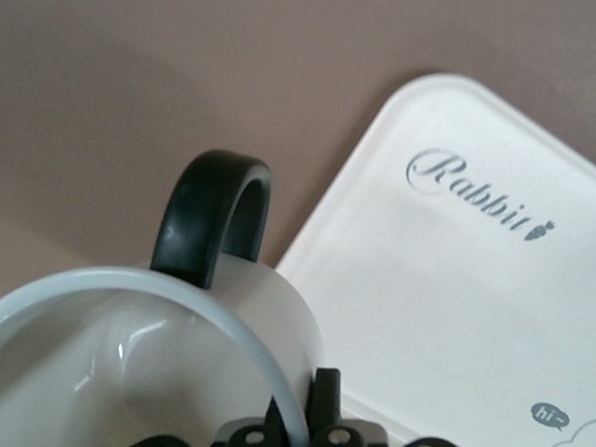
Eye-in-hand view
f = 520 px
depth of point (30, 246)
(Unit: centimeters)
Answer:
About 32.5 cm
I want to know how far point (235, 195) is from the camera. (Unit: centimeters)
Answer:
About 13.8 cm
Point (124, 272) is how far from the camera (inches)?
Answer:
About 4.9 in
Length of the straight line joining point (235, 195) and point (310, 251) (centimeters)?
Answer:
About 16.0 cm
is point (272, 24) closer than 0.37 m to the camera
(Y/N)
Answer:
Y
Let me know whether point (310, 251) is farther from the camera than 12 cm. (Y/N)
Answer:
Y
